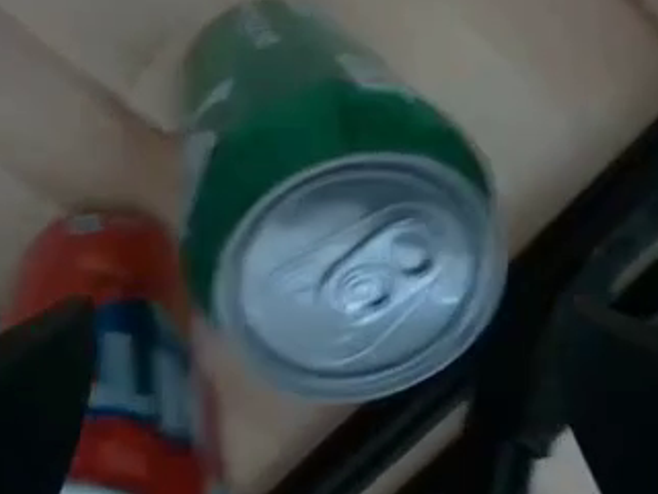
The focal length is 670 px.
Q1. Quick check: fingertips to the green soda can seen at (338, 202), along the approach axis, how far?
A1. 0.9 cm.

